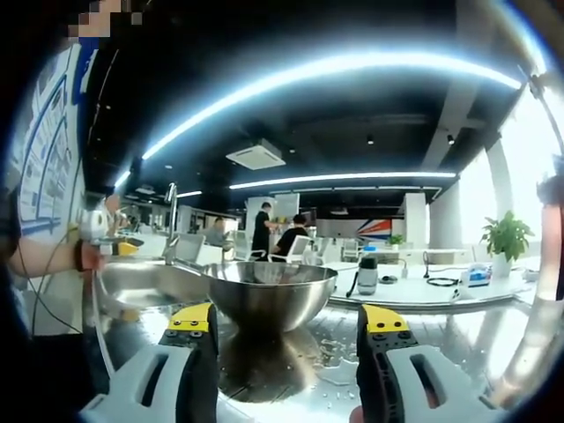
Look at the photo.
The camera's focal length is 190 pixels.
Judging by eye, the point at x=236, y=117 is 8.1 feet from the camera.
The distance of the bowl located at x=269, y=295 from the point at x=147, y=270 is about 2.2 feet.
The camera sees the bowl located at x=269, y=295 at a depth of 0.6 feet.
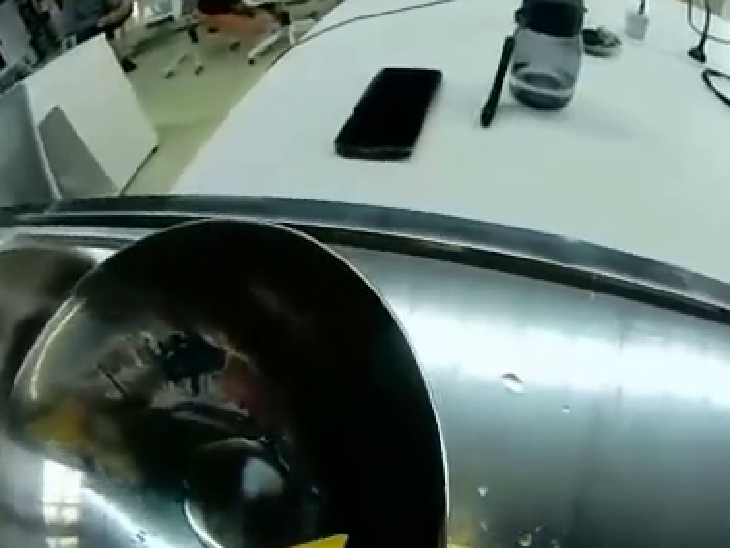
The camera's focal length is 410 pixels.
Judging by eye, the steel bowl located at x=202, y=467 is 0.6 feet from the camera.
The distance of the wet steel drainboard located at x=638, y=448 from the phone located at x=388, y=111 is about 1.2 feet.
The camera sees the phone located at x=388, y=111 at a depth of 1.3 feet.
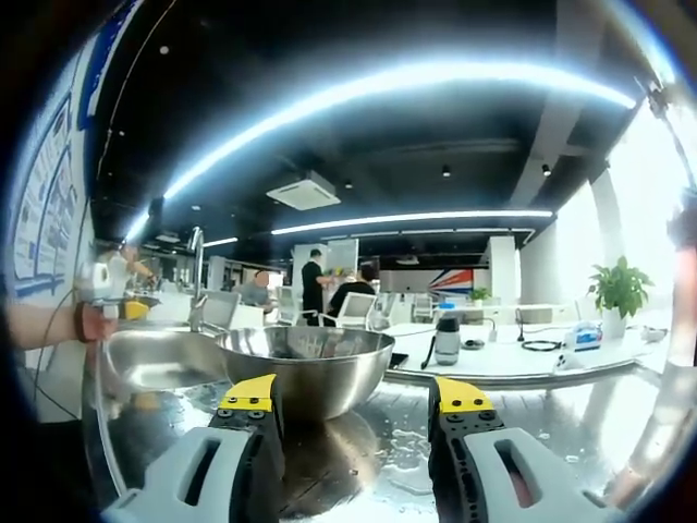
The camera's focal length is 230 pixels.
Judging by eye, the bowl located at x=304, y=369 is 0.5 feet from the camera.
The distance of the wet counter located at x=512, y=420 from the bowl located at x=304, y=369 is about 0.7 feet.
The camera sees the point at x=459, y=282 at a depth of 16.6 feet.
